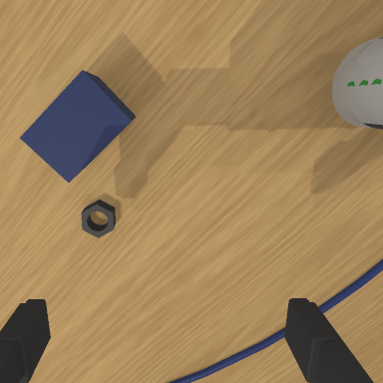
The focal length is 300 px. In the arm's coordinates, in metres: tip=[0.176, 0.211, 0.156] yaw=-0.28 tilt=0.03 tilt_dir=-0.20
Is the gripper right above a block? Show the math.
Block: pixel (78, 125)
Going straight down, the gripper lands at: (162, 232)
Offset right in the image: about -0.038 m
Offset up in the image: about 0.072 m
Image right, in the arm's axes = (cos(yaw), sin(yaw)) = (cos(-0.28), sin(-0.28)) = (0.961, -0.276)
Image up, in the arm's axes = (-sin(yaw), cos(yaw)) = (0.276, 0.961)
Move = offset right * image right + offset up * image up = -0.038 * (0.961, -0.276) + 0.072 * (0.276, 0.961) = (-0.017, 0.080) m
Target = tip + move = (0.176, 0.211) + (-0.017, 0.080) = (0.159, 0.291) m
Length of the move = sqrt((-0.017)^2 + 0.080^2) = 0.082 m
Lined up (within 0.02 m)? 0.082 >= 0.02, so no
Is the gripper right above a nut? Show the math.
Nut: pixel (95, 226)
Going straight down, the gripper lands at: (162, 232)
Offset right in the image: about -0.042 m
Offset up in the image: about 0.007 m
Image right, in the arm's axes = (cos(yaw), sin(yaw)) = (cos(-0.28), sin(-0.28)) = (0.961, -0.276)
Image up, in the arm's axes = (-sin(yaw), cos(yaw)) = (0.276, 0.961)
Move = offset right * image right + offset up * image up = -0.042 * (0.961, -0.276) + 0.007 * (0.276, 0.961) = (-0.038, 0.018) m
Target = tip + move = (0.176, 0.211) + (-0.038, 0.018) = (0.138, 0.229) m
Length of the move = sqrt((-0.038)^2 + 0.018^2) = 0.042 m
Lined up (within 0.02 m)? 0.042 >= 0.02, so no
